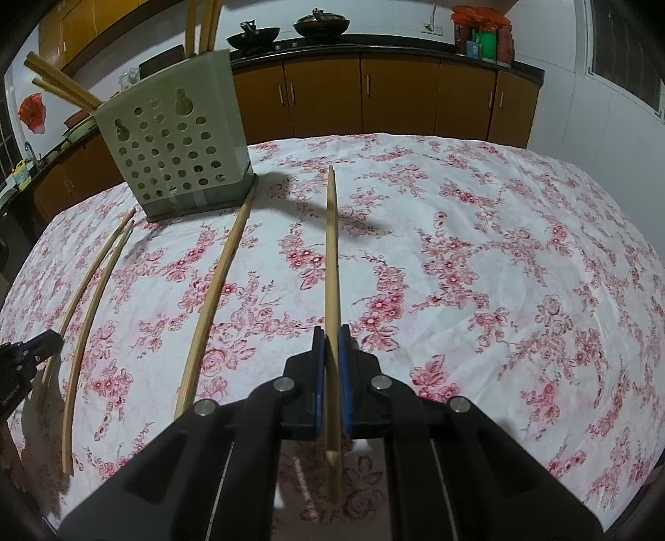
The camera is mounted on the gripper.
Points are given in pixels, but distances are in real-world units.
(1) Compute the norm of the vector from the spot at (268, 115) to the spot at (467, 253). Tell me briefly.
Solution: They're about 1315 mm apart.
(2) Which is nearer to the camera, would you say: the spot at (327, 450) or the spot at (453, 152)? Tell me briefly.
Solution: Should be the spot at (327, 450).
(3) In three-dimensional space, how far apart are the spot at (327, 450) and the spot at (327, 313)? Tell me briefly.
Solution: Approximately 72 mm.
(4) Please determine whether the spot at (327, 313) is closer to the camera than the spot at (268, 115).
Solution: Yes
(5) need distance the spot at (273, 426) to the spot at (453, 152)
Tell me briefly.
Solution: roughly 346 mm
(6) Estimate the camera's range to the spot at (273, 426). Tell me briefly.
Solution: Roughly 58 mm from the viewpoint.
